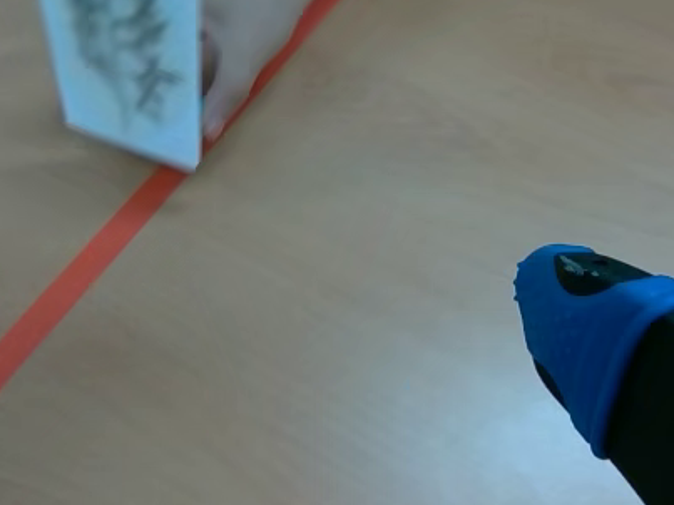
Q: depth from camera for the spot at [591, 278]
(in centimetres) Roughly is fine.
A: 10 cm
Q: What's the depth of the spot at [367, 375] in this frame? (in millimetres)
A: 344 mm
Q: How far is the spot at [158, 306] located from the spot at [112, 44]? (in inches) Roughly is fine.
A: 6 in
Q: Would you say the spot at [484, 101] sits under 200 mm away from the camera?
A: No
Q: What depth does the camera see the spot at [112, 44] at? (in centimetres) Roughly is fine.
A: 33 cm
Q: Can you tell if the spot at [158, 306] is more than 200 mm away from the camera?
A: Yes
